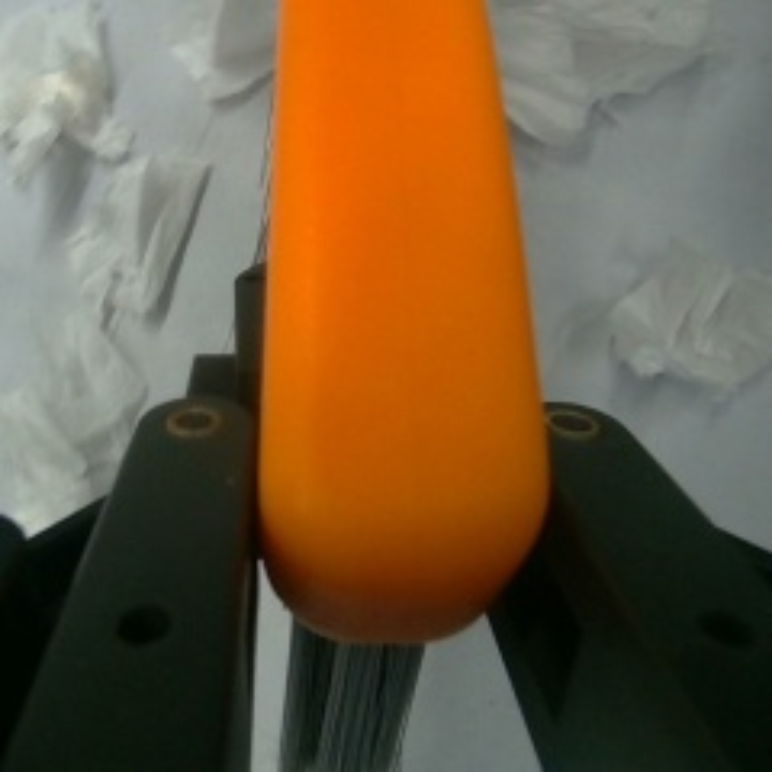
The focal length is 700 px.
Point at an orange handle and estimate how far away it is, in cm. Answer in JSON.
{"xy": [403, 455], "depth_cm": 6.6}
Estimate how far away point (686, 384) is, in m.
0.163
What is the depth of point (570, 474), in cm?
7.4
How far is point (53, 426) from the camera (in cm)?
18.8
